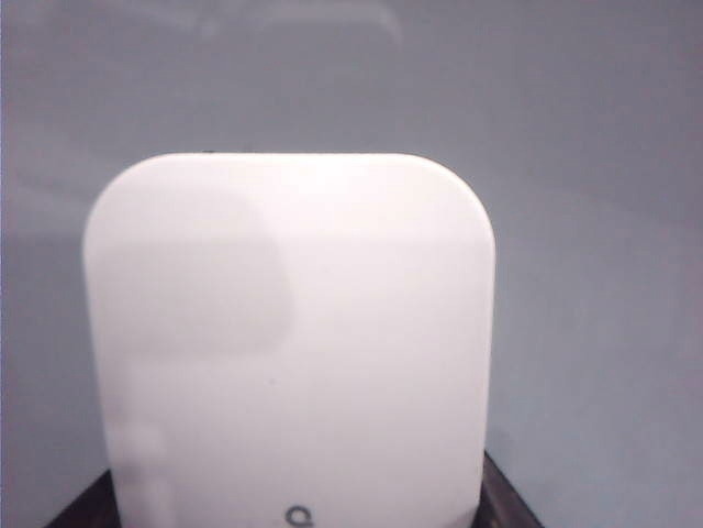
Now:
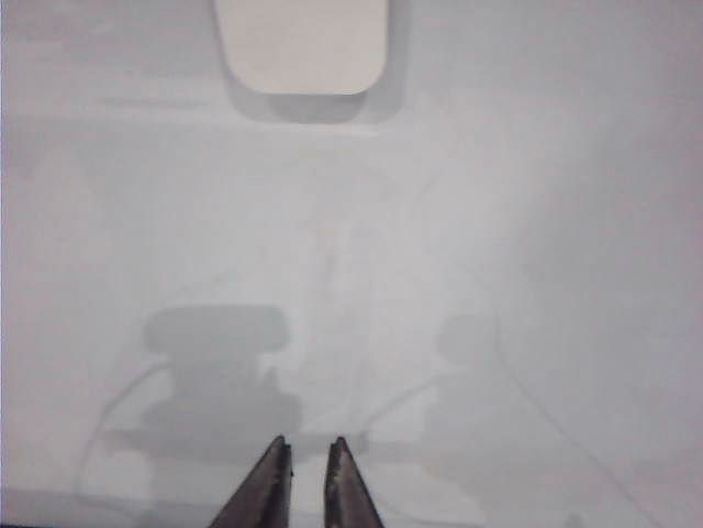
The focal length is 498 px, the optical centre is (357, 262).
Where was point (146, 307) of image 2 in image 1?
out of view
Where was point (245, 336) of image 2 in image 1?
out of view
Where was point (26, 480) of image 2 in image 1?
out of view
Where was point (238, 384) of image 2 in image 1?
out of view
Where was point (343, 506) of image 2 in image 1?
on the gripper
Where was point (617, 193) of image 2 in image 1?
out of view
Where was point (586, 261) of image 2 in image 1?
out of view
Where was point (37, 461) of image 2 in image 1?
out of view
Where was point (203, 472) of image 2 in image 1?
out of view
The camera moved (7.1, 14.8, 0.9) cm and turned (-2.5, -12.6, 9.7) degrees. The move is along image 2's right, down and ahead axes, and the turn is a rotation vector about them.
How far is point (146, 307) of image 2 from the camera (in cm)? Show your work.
In image 1: out of view, so can't triangulate
Estimated depth ≈ 25.3 cm
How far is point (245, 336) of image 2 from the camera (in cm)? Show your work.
In image 1: out of view, so can't triangulate
Estimated depth ≈ 25.2 cm
